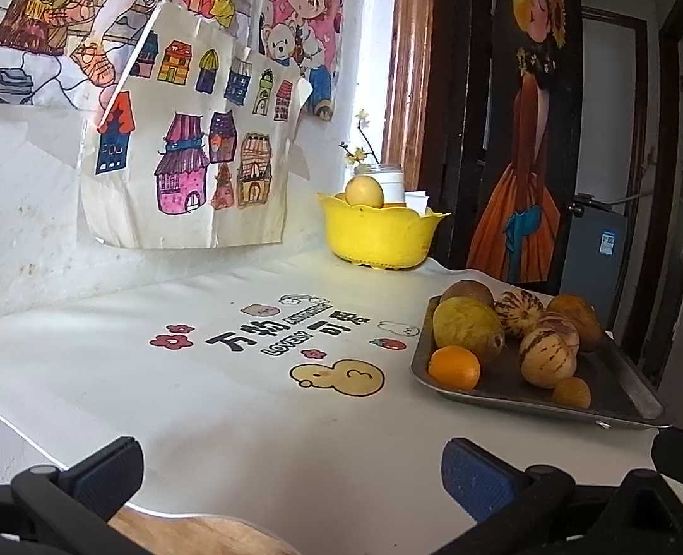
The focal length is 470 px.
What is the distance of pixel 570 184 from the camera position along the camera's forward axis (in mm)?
1534

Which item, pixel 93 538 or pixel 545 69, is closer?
pixel 93 538

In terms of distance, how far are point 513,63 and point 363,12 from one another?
1.763 feet

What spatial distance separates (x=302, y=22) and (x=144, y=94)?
0.35 metres

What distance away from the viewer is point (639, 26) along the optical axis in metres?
2.02

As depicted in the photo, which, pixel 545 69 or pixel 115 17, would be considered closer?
pixel 115 17

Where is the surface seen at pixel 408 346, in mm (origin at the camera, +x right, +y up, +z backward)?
(58, -58, -395)

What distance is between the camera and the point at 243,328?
379 millimetres

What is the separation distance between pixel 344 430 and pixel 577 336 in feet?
0.80

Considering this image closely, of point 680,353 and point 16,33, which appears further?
point 680,353

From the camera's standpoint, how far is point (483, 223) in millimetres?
1171

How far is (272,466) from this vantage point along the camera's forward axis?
197 millimetres

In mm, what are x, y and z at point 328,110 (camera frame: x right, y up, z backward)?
(-17, 289, -772)

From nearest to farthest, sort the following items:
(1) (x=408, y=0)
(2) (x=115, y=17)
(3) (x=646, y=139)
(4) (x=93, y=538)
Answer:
(4) (x=93, y=538), (2) (x=115, y=17), (1) (x=408, y=0), (3) (x=646, y=139)

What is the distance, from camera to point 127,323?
34.0 centimetres

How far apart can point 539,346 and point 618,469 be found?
0.379 ft

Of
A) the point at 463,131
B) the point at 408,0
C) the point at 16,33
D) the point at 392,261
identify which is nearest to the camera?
the point at 16,33

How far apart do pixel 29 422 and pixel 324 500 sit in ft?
0.49

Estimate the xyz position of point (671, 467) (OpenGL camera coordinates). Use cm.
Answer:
(13.0, -6.7, -13.6)

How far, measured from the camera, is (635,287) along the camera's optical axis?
7.314 ft

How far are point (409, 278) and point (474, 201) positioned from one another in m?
0.53

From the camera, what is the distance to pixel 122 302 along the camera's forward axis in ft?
1.29

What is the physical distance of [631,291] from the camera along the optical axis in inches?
88.28
